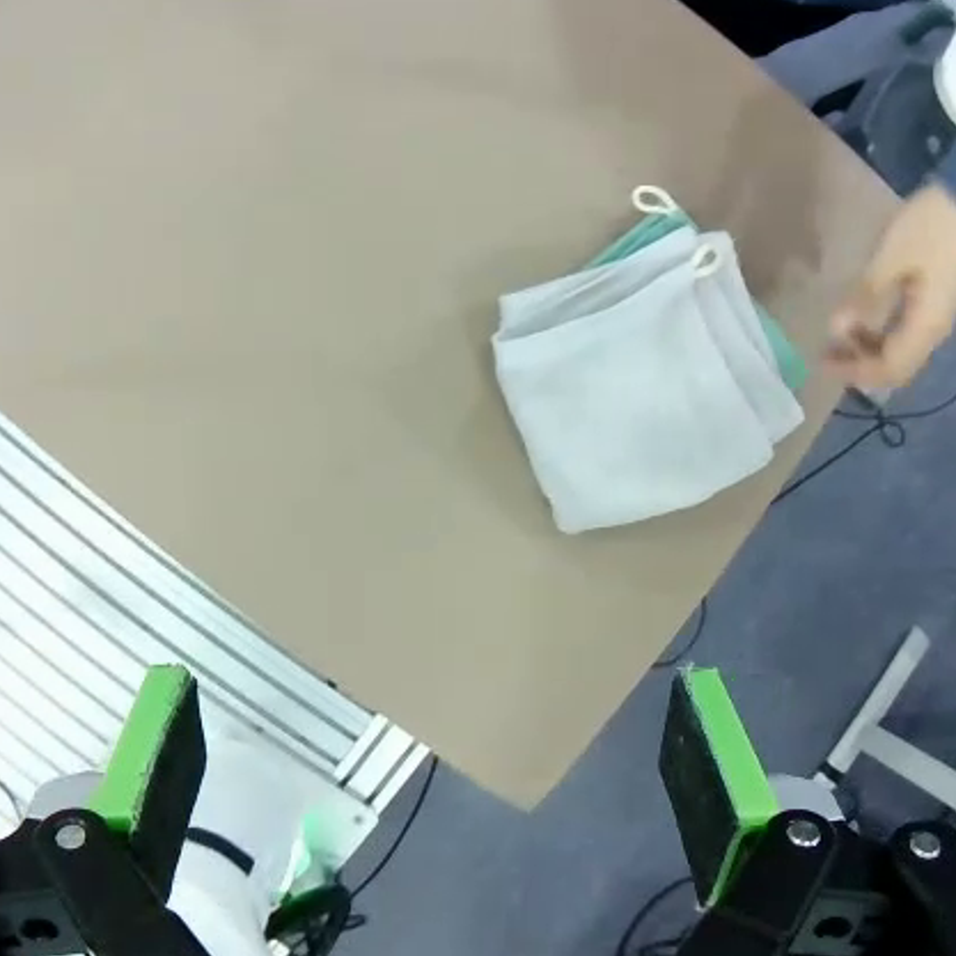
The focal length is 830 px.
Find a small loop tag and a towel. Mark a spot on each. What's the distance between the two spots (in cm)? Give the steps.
Small loop tag: pixel (649, 200), depth: about 60.6 cm
Towel: pixel (649, 400), depth: about 55.5 cm
Gap in the image plane: about 15.8 cm
Depth gap = 60.6 - 55.5 = 5.1 cm
Distance = sqrt(gap in the image plane^2 + depth gap^2) = sqrt(15.8^2 + 5.1^2) = 16.6 cm
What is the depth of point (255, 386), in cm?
58.0
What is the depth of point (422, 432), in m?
0.590
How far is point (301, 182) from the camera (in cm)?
58.2
